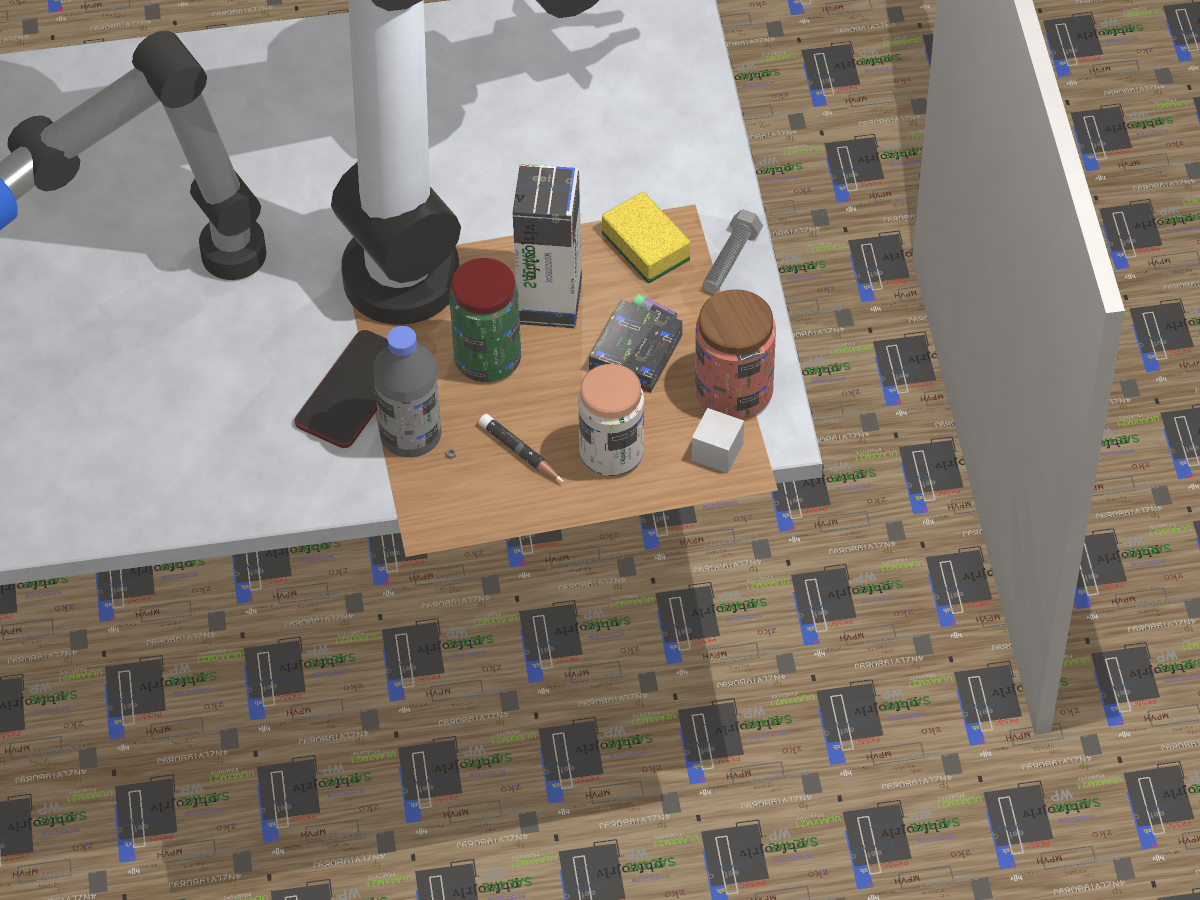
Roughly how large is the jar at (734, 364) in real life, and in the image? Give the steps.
True size ~ 14.2 cm
Opposite edges: (732, 416), (737, 289)
Size in the image = sqrt((737 - 732)**2 + (416 - 289)**2) = 127 px
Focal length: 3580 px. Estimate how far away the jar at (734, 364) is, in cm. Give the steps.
Depth = focal length * true size / size in the image = 3580 * 14.2 / 127 = 400.3 cm
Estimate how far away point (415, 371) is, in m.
3.767
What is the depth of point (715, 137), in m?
4.127
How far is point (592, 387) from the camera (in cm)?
377.3
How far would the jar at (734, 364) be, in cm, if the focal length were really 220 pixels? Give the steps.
Depth = focal length * true size / size in the image = 220 * 14.2 / 127 = 24.6 cm
